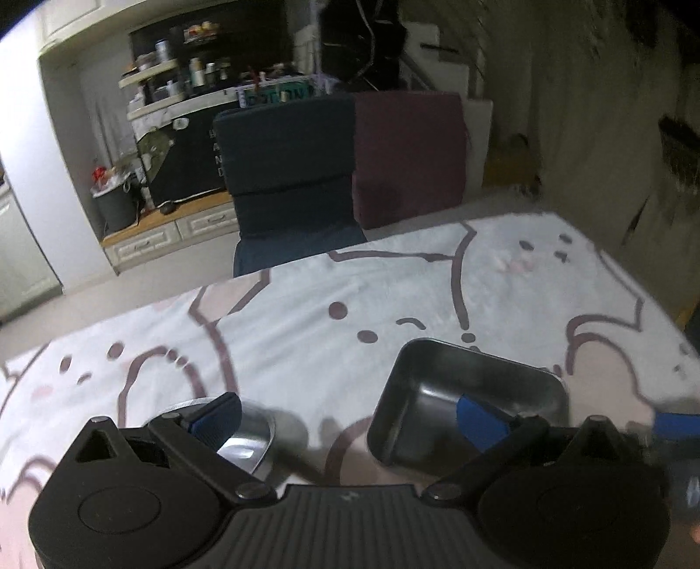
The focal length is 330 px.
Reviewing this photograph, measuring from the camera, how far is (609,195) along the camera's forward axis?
65.21 inches

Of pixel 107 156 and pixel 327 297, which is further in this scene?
pixel 107 156

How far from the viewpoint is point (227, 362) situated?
0.29m

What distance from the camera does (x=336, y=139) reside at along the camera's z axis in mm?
820

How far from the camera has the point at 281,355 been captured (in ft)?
0.95

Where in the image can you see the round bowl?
[245, 442]

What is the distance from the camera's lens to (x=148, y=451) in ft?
0.26

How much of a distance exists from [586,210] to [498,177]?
2.490 feet

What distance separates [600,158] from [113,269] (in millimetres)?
3350

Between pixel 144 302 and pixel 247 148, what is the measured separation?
1.13 metres

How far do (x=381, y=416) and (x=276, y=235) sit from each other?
35.46 inches

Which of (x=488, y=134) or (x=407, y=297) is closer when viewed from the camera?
(x=407, y=297)

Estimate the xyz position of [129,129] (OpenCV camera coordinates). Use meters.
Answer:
(-1.403, -1.212, 1.470)

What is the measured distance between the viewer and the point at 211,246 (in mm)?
1758

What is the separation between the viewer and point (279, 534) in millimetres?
48

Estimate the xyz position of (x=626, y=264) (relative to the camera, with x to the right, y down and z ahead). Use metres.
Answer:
(1.820, -0.364, 1.558)

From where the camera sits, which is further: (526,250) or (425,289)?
(526,250)

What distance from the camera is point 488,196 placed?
2078 mm
